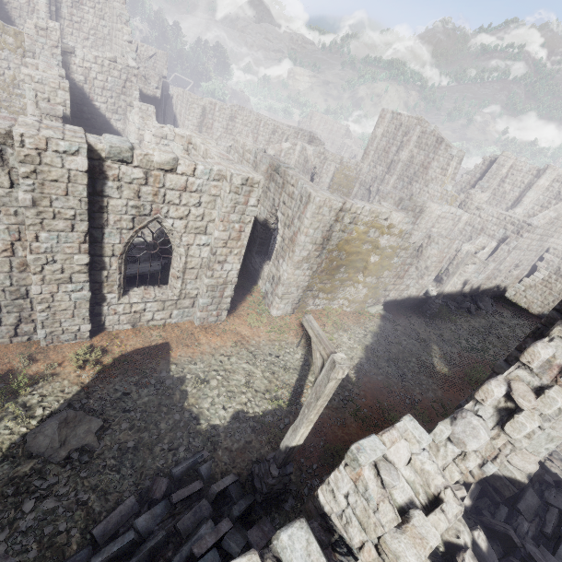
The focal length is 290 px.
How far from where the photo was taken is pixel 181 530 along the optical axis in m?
6.02

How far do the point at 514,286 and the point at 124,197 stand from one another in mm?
32515

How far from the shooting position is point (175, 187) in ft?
29.3

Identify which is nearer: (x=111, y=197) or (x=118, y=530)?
(x=118, y=530)

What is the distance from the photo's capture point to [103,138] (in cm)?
768

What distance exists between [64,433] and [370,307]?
14996mm

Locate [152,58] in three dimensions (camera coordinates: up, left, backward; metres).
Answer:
(29.33, 16.93, -39.47)

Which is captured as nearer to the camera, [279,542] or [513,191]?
[279,542]

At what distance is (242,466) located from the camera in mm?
7941

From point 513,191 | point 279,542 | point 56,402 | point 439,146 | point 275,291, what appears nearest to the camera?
point 279,542

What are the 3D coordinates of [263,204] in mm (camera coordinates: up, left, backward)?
(4172, 964, -16098)

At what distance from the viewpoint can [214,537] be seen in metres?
5.90

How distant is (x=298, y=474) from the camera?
8.18 meters

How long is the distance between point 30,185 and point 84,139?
162 centimetres

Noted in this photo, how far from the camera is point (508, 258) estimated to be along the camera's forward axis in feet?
75.5

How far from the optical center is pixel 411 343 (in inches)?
623

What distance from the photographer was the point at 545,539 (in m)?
6.31

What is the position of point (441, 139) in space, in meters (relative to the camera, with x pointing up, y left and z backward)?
(13.44, -15.32, -28.07)

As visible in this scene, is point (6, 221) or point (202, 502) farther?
point (6, 221)

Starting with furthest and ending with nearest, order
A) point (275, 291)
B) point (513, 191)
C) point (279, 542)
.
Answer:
point (513, 191) → point (275, 291) → point (279, 542)

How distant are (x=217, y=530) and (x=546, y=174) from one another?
125 ft

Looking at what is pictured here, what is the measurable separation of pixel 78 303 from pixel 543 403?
11421 mm

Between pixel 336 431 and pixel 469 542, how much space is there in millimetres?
4493
